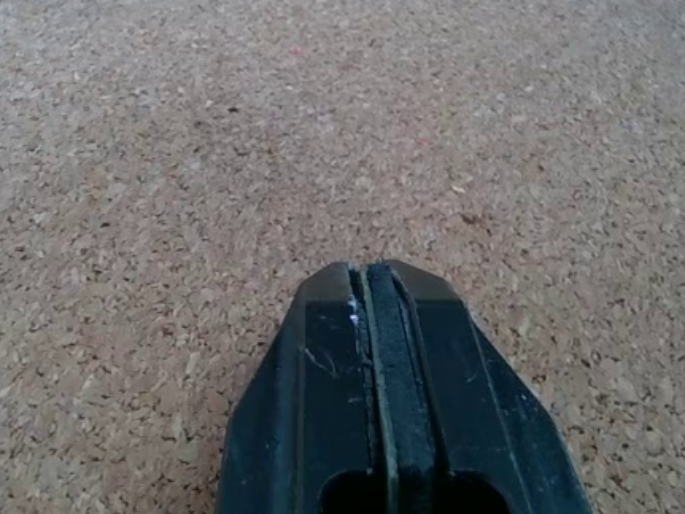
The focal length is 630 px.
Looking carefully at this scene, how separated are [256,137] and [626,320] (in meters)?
0.082

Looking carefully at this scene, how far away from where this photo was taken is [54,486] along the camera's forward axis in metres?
0.087

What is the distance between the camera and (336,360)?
7.1 centimetres

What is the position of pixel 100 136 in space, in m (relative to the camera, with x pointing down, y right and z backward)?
(-0.026, -0.053, -0.133)

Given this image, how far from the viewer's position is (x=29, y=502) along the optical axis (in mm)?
85

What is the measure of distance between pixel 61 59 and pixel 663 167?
14.5 centimetres

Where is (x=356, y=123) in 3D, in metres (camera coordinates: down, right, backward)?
(-0.031, 0.003, -0.143)

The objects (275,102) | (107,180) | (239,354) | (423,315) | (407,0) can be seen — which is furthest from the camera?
(407,0)

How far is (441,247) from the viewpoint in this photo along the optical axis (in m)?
0.121

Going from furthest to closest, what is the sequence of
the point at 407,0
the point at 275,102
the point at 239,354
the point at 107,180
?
the point at 407,0, the point at 275,102, the point at 107,180, the point at 239,354

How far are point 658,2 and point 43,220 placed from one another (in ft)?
0.622

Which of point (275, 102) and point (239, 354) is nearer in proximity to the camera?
point (239, 354)

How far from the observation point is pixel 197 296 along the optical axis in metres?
0.109

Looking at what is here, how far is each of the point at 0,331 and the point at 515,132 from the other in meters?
0.115

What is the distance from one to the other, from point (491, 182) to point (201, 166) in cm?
6.2

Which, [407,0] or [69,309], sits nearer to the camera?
[69,309]

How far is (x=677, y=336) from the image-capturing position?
0.113 metres

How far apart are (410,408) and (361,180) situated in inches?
2.86

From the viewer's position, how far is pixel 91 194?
0.398 ft

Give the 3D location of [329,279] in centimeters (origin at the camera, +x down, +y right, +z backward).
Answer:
(0.3, -0.2, -9.0)

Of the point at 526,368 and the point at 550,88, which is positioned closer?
the point at 526,368

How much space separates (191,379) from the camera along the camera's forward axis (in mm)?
99

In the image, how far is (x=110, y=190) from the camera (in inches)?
4.84
